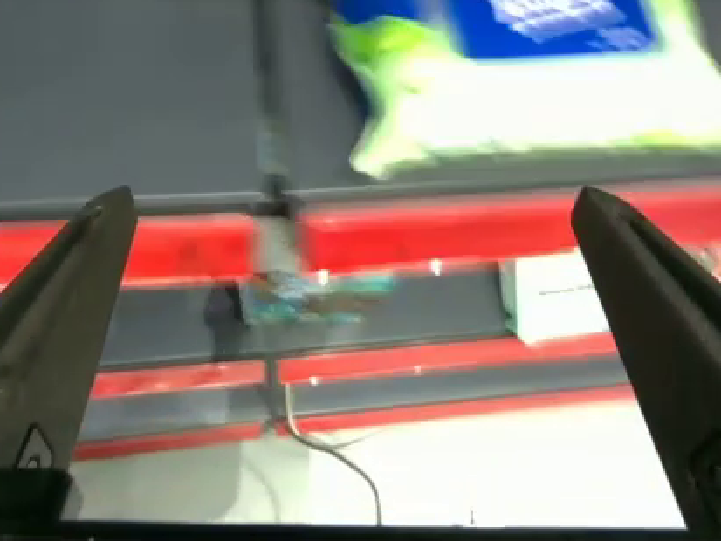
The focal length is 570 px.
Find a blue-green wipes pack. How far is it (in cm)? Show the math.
Location: (545, 54)
Opposite edges: (350, 66), (702, 44)
Span in the image = sqrt((702 - 350)**2 + (66 - 44)**2) = 353 px
Real span ~ 17.4 cm
Distance = focal length * real span / span in the image = 570 * 17.4 / 353 = 28.1 cm
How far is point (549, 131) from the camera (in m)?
0.266
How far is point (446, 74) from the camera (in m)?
0.250
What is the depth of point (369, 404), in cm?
95.3
